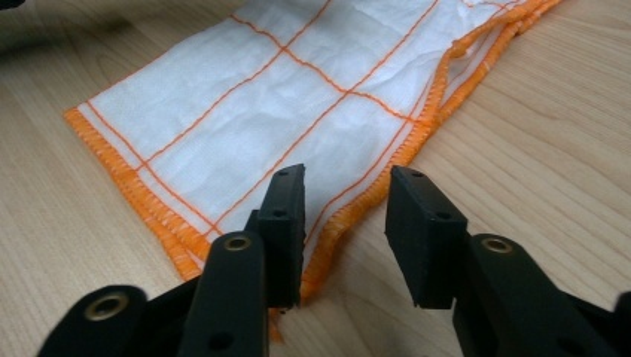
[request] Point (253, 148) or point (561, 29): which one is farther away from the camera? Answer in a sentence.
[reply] That's point (561, 29).
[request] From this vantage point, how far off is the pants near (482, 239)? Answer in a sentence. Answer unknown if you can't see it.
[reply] unknown
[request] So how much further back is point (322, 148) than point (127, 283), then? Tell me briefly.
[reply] Roughly 2.4 centimetres.
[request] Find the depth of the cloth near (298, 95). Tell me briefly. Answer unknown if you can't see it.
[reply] Close to 15.5 centimetres.
